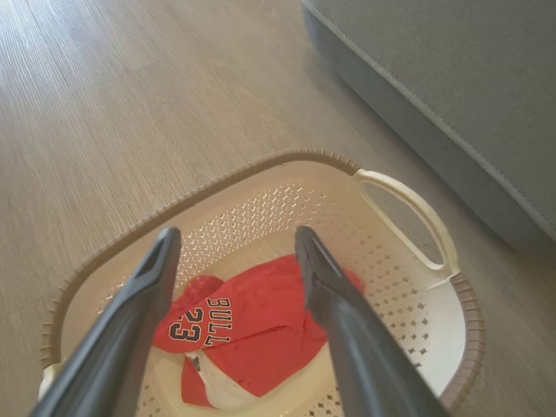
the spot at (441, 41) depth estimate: 32cm
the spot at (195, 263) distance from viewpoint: 32cm
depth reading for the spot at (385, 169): 48cm
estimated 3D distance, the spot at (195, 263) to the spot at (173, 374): 12cm
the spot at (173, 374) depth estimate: 31cm
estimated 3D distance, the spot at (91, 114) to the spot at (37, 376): 38cm
